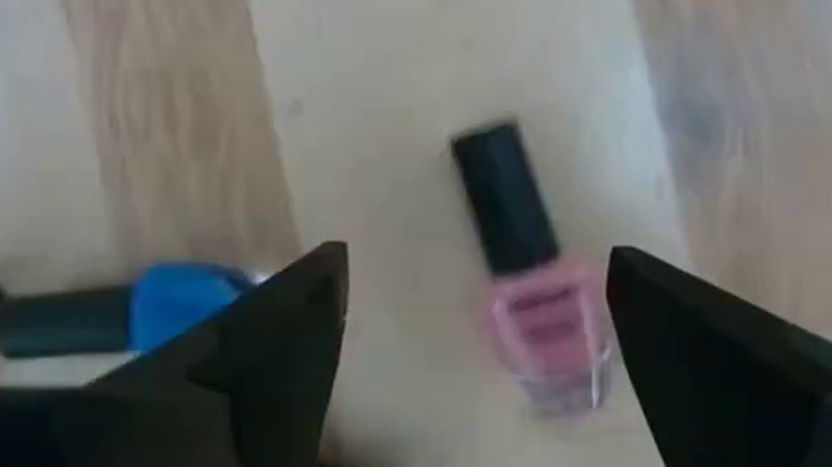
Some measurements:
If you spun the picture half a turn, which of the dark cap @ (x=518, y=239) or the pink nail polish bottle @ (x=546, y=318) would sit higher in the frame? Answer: The pink nail polish bottle
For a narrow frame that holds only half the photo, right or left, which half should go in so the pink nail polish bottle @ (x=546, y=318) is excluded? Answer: Left
